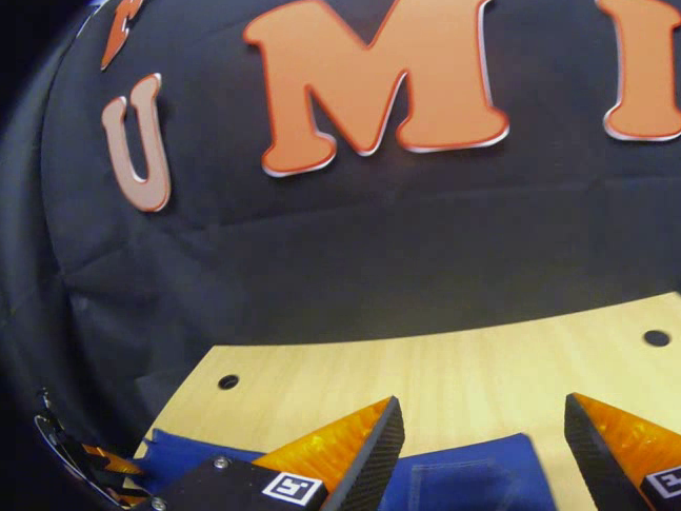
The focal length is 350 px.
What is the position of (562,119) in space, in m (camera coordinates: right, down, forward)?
(0.249, -0.193, 0.307)

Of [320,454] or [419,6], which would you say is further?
[419,6]

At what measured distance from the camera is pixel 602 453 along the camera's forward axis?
6.5 cm

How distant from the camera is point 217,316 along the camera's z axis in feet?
2.159

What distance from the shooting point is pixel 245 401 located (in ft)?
1.710

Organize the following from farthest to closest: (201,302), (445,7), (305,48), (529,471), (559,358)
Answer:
(201,302) > (559,358) > (305,48) > (445,7) > (529,471)

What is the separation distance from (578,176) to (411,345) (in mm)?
409

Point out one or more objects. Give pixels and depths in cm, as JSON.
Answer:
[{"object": "jeans", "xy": [460, 503], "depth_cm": 23.3}]

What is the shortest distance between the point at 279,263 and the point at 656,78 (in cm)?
62.9

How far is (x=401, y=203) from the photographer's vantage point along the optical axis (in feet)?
1.389

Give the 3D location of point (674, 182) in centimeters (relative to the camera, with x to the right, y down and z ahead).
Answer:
(46.2, -13.0, 29.2)

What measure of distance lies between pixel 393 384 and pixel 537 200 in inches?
14.33

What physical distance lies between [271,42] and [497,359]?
594 mm

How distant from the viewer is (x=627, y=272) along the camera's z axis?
39.6 cm

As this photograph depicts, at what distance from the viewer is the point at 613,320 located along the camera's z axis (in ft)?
1.356

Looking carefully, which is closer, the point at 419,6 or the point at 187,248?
the point at 419,6

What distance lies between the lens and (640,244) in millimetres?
363

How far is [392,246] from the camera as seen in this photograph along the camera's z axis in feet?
1.521
